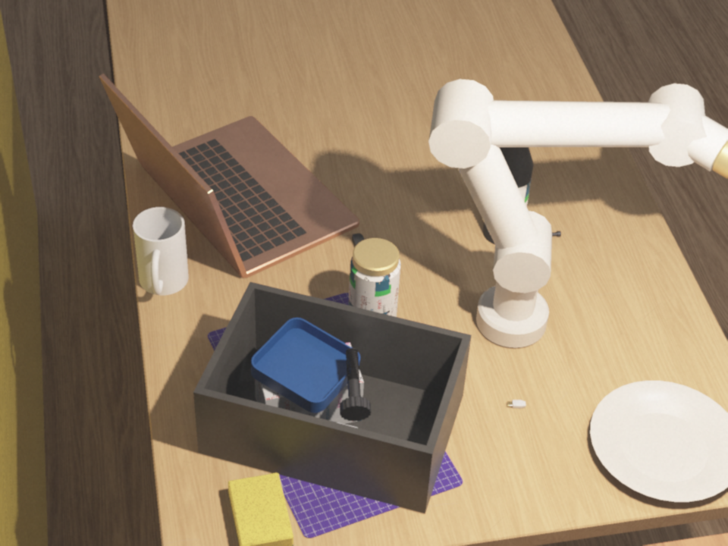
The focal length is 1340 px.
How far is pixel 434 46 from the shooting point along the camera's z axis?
2.362 meters

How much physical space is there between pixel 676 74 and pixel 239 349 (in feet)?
7.420

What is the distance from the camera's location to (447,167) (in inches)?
83.78

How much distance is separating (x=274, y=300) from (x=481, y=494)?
368mm

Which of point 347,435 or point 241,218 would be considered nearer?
point 347,435

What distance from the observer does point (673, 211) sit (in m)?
3.260

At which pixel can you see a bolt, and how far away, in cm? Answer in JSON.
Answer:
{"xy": [354, 400], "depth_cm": 162.5}

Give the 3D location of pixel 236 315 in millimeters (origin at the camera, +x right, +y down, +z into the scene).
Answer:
(-163, 54, 1717)

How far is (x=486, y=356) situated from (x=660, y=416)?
248 millimetres

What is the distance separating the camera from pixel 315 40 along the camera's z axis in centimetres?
236.2

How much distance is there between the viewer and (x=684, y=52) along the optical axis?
12.266ft

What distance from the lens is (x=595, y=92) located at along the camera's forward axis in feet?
7.498

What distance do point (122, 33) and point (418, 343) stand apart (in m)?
0.946

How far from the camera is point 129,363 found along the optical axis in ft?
9.346

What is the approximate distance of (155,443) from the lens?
5.635 feet

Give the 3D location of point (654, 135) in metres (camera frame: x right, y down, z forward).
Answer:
(0.377, -0.179, 1.738)

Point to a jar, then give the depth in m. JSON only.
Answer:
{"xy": [374, 276], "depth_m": 1.770}

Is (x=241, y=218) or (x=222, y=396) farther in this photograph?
(x=241, y=218)

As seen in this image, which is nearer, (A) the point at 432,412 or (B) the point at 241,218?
(A) the point at 432,412
